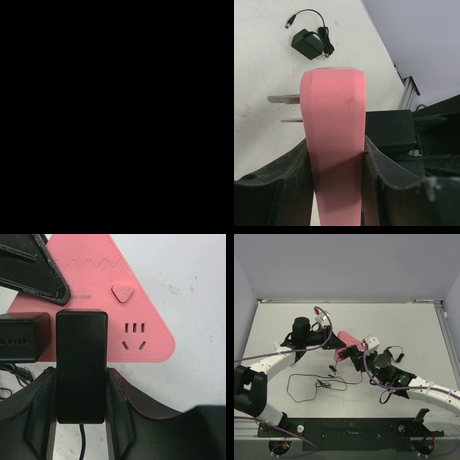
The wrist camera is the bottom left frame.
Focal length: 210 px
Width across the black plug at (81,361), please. 3.0 centimetres
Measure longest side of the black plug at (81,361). 6.8 centimetres
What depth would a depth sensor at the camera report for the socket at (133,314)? 15.4 centimetres
